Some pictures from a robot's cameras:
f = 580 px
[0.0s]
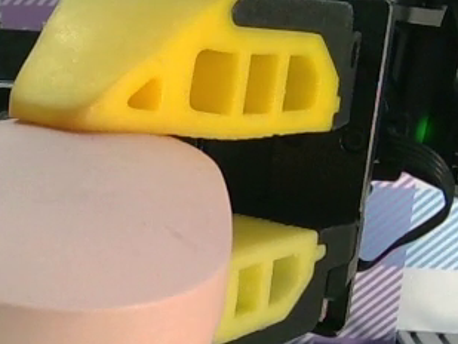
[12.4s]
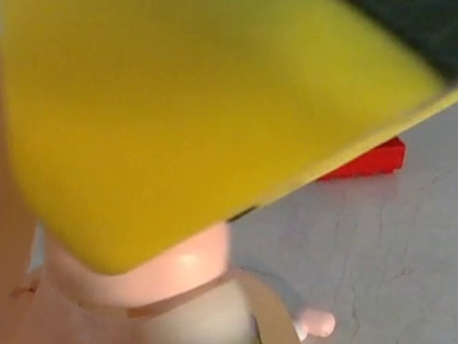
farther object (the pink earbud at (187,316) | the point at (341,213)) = point at (341,213)
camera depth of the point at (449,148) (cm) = 48
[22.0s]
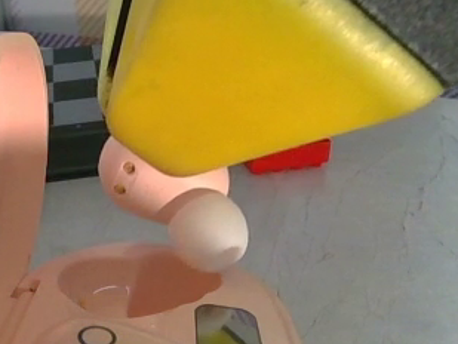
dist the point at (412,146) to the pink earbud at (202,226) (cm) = 45
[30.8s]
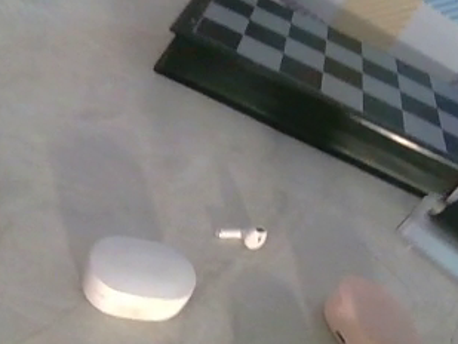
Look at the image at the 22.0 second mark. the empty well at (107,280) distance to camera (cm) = 9
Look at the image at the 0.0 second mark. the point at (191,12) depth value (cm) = 9
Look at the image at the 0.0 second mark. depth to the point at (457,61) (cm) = 23
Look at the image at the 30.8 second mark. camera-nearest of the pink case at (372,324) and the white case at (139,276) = white case
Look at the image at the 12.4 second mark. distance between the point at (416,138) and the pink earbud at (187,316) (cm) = 46
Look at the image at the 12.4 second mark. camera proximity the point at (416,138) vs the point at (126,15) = point at (126,15)
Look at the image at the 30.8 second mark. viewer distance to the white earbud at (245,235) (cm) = 38
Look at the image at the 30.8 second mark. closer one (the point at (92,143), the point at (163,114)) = point at (92,143)
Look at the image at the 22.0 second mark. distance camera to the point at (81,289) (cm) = 9
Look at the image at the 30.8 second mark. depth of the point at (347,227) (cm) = 45
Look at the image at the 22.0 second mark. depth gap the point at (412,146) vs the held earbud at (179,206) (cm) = 42
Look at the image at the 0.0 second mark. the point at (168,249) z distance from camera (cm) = 6
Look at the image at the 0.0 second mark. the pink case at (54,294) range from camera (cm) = 5
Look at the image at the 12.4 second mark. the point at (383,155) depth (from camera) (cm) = 44
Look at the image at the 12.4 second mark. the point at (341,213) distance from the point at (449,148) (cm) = 13
